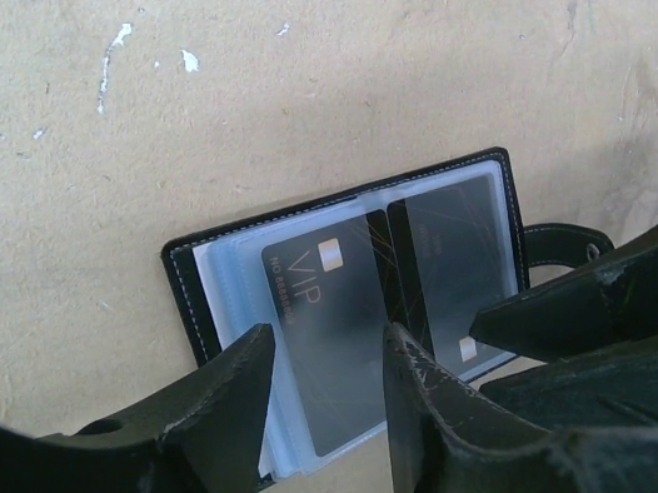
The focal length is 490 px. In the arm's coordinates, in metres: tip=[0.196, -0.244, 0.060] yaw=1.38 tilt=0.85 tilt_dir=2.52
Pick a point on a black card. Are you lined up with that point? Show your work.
Black card: pixel (324, 279)
Going straight down, the gripper lands at: (293, 314)
Gap right in the image: about 0.012 m
Gap up in the image: about 0.012 m
Image right, in the arm's axes = (cos(yaw), sin(yaw)) = (cos(1.38), sin(1.38)) = (0.190, 0.982)
Image up, in the arm's axes = (-sin(yaw), cos(yaw)) = (-0.982, 0.190)
Move = gap right * image right + gap up * image up = 0.012 * (0.190, 0.982) + 0.012 * (-0.982, 0.190) = (-0.010, 0.014) m
Target = tip + move = (0.196, -0.244) + (-0.010, 0.014) = (0.186, -0.230) m
Distance to move = sqrt((-0.010)^2 + 0.014^2) = 0.017 m
Lined up (within 0.02 m)? 0.017 < 0.02, so yes
